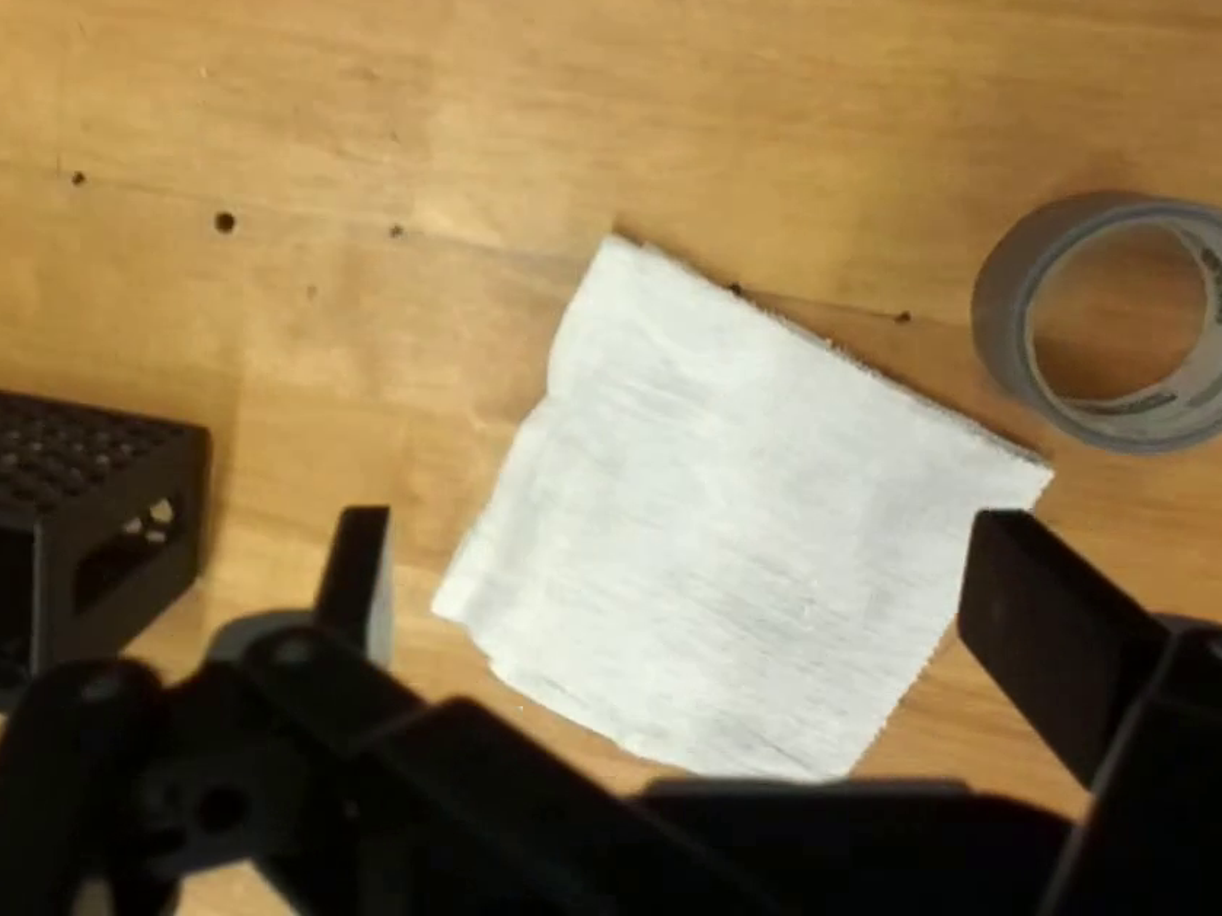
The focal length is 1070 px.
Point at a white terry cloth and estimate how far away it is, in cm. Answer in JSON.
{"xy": [699, 590], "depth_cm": 46.5}
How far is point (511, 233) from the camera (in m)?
0.45
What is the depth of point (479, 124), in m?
0.45
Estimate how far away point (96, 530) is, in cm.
40.7
